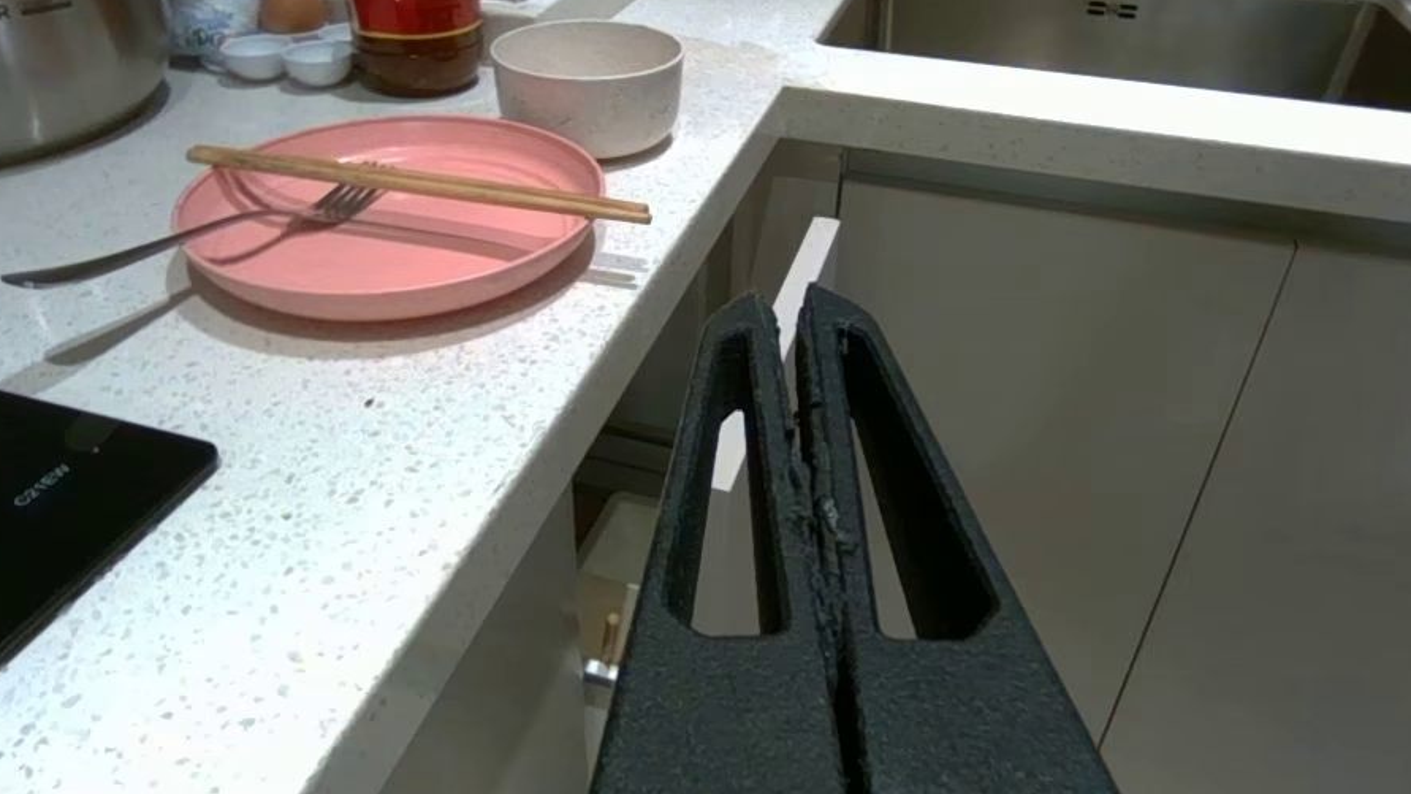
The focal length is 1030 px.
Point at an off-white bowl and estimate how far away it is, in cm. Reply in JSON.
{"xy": [597, 94], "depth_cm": 56.6}
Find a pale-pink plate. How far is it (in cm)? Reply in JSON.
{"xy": [428, 255], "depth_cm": 48.4}
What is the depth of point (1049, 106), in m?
0.721
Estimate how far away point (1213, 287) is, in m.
0.748
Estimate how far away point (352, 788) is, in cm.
28.2
